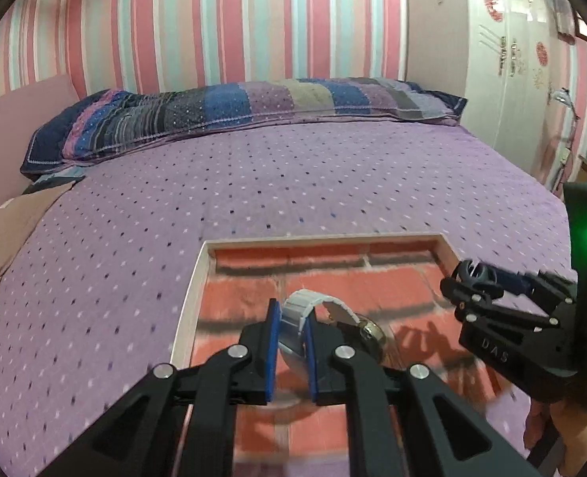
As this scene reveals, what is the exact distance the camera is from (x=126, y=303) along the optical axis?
25.8cm

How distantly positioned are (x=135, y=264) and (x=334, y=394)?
0.357 meters

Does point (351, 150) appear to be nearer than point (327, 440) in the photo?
No

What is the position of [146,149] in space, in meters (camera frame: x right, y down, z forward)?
(-0.532, -0.325, 0.727)

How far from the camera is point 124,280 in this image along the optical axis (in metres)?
0.287

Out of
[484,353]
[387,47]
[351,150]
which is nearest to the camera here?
[484,353]

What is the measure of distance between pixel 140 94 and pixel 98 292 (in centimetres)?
130.4

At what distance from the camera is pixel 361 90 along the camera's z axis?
89.7 cm

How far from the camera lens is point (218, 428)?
4.1cm

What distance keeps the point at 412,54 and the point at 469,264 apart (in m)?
1.782

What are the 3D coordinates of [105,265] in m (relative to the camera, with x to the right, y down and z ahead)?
(-0.301, 0.043, 0.306)

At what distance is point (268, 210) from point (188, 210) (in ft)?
0.499

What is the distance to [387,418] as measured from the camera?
0.043 m

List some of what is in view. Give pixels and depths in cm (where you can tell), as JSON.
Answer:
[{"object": "shallow white-rimmed tray", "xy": [192, 294], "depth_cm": 24.4}, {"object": "purple dotted bedspread", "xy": [289, 179], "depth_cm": 48.4}, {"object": "wristwatch", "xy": [329, 310]}, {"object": "striped pillow", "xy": [230, 112], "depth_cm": 77.9}, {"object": "white wardrobe", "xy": [527, 60]}]

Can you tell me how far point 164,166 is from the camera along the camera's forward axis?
0.587 metres

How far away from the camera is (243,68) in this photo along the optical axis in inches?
46.45

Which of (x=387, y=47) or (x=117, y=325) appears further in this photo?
(x=387, y=47)

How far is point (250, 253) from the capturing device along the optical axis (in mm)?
310
